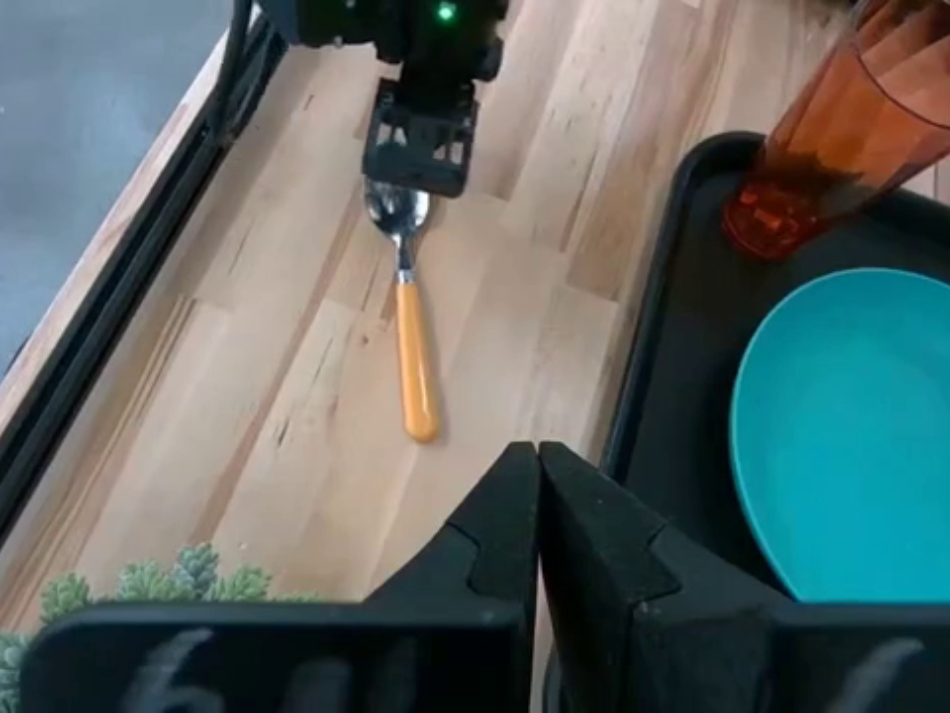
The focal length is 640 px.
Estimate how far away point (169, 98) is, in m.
1.37
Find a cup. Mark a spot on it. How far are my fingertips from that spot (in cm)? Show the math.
Where the fingertips would meet: at (542, 474), depth ≈ 11.0 cm
Cup: at (911, 88), depth ≈ 35.5 cm
Forward = object depth - fingertip depth = 35.5 - 11.0 = 24.5 cm
Right of the fingertips ≈ 22.9 cm
Down from the fingertips ≈ -17.2 cm
Distance = √(forward² + right² + down²) = √(24.5² + 22.9² + (-17.2)²) = 37.7 cm
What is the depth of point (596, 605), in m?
0.07
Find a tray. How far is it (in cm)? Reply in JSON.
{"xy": [713, 290], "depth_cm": 43.9}
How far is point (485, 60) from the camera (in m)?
0.34
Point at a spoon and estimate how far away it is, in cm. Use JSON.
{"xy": [396, 204], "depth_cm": 41.1}
